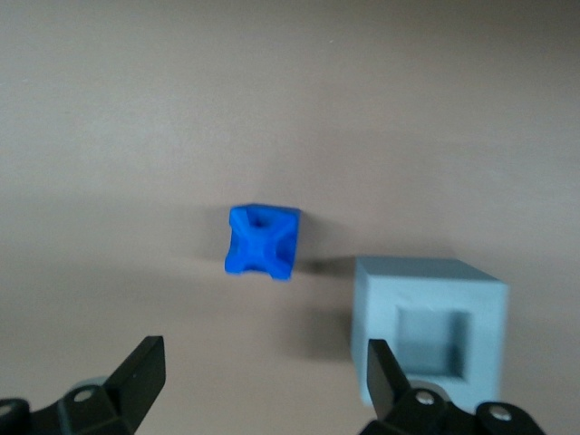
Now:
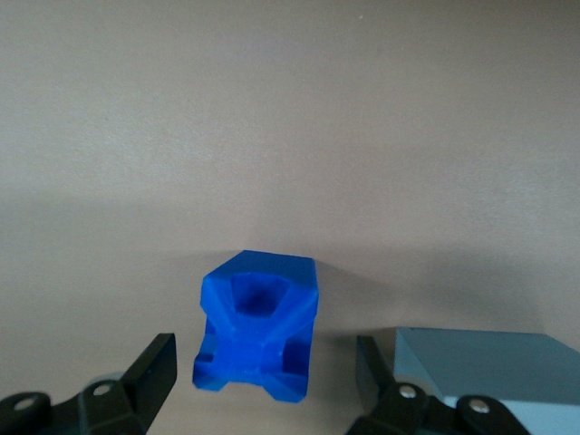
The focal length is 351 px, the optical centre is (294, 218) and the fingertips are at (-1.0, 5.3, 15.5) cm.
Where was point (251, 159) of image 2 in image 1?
[256, 140]
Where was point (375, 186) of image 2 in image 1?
[342, 159]
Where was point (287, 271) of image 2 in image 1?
[280, 209]
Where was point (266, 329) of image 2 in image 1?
[267, 236]
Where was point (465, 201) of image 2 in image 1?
[404, 169]
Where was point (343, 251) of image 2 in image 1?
[319, 203]
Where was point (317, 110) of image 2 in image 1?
[302, 106]
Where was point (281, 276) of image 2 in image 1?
[276, 211]
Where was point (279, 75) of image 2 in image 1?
[275, 82]
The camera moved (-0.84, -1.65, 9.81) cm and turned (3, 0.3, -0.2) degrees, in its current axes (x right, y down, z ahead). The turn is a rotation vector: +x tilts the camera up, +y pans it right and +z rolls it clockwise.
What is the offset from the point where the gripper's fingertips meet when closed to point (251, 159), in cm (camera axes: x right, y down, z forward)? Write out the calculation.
Same point in image 1: (256, 140)
Lens distortion: small
Without the rotation = (256, 140) rotated by (-3, -0.3, 0.2) degrees = (255, 159)
Parallax in x = 255 - 251 = 4 px, too small to triangulate
Depth ≈ 21.0 cm
Right of the camera = (x - centre x) × depth / focal length = (251 - 294) × 21.0 / 351 = -2.6 cm
Down from the camera = (y - centre y) × depth / focal length = (159 - 218) × 21.0 / 351 = -3.5 cm
From the fingertips = (right, down, depth) - fingertips = (-2.6, -3.5, 21.0) - (-1.0, 5.3, 15.5) = (-1.6, -8.8, 5.5) cm
Is that point where the fingertips would close? no
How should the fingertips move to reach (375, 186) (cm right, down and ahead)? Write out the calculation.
Same point in image 1: (342, 159)
Lens distortion: small
Without the rotation = (342, 159) rotated by (-3, -0.3, 0.2) degrees = (340, 178)
Parallax in x = 340 - 375 = -35 px
Pixels from centre = 340 - 294 = 46 px
Depth = (focal length × move right - pixels from centre × move ahead) / parallax = (351 × (-0.84) - 46 × 9.81) / (-35) = (-294.84 - 451.26) / (-35) = -746.1 / (-35) = 21.3 cm
Right of the camera = (x - centre x) × depth / focal length = (375 - 294) × 21.3 / 351 = 4.9 cm
Down from the camera = (y - centre y) × depth / focal length = (186 - 218) × 21.3 / 351 = -1.9 cm
From the fingertips = (right, down, depth) - fingertips = (4.9, -1.9, 21.3) - (-1.0, 5.3, 15.5) = (5.9, -7.2, 5.8) cm
Is that point where the fingertips would close? no
